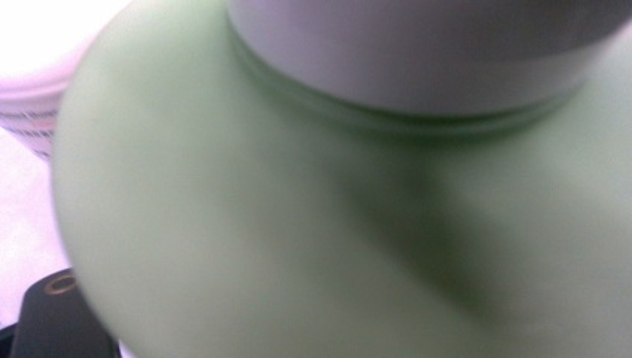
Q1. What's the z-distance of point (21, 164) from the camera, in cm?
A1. It's roughly 26.9 centimetres from the lens.

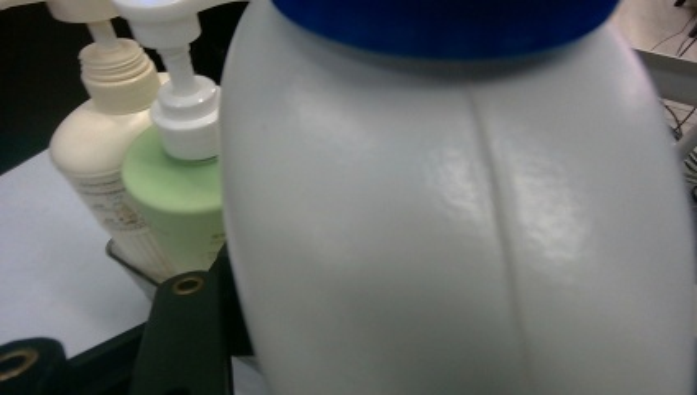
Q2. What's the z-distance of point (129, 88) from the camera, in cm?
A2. It's roughly 18.2 centimetres from the lens.

